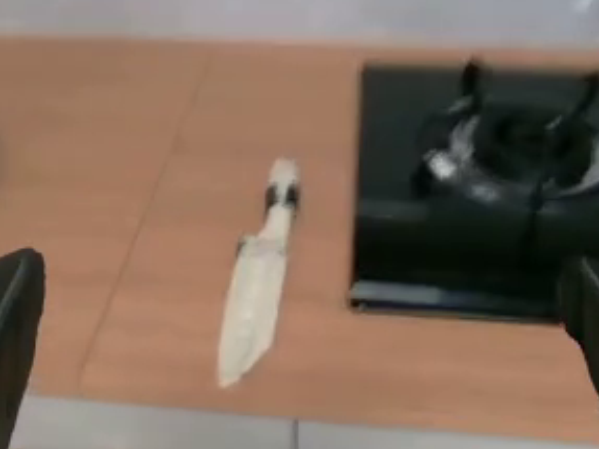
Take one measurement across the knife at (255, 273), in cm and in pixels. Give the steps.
Physical size ~ 4.3 cm
Edges: (233, 269), (284, 278)
Apparent size = sqrt((284 - 233)**2 + (278 - 269)**2) = 52 px
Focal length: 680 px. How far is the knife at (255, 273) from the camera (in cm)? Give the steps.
Depth = focal length * physical size / apparent size = 680 * 4.3 / 52 = 56.2 cm
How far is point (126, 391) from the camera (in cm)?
49.4
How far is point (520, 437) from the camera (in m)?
0.46
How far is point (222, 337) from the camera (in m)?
0.52
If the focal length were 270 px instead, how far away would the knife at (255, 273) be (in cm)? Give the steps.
Depth = focal length * physical size / apparent size = 270 * 4.3 / 52 = 22.3 cm
